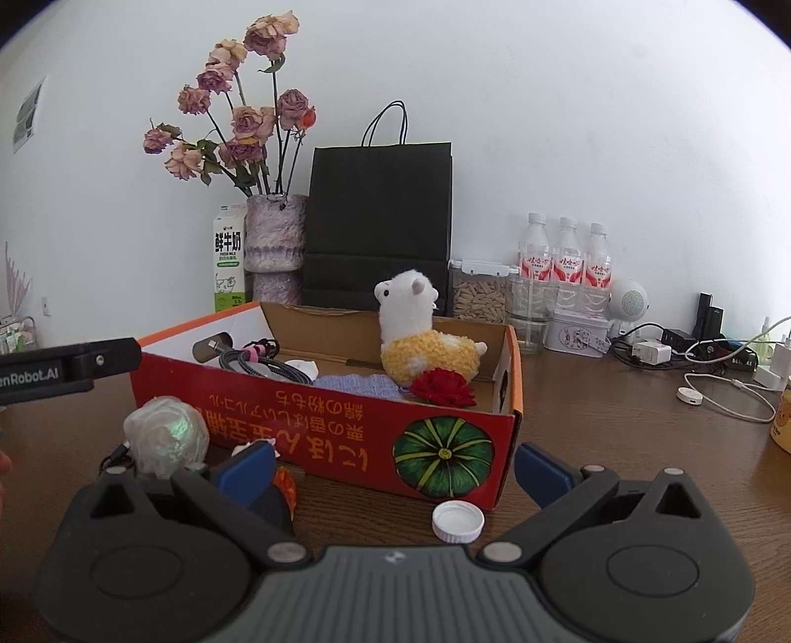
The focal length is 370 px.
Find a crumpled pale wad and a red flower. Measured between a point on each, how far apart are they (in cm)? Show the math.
Crumpled pale wad: pixel (166, 438), depth ≈ 19.8 cm
Red flower: pixel (443, 389), depth ≈ 33.2 cm
Gap in the image plane ≈ 19.1 cm
Depth gap = 33.2 − 19.8 = 13.4 cm
Distance = √(gap in the image plane² + depth gap²) = √(19.1² + 13.4²) = 23.3 cm
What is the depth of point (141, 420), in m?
0.20
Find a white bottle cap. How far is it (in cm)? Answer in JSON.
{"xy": [458, 521], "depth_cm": 19.6}
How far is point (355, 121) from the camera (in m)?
0.64
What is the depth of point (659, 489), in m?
0.07
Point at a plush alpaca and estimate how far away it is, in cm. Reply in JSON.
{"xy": [425, 337], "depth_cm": 38.0}
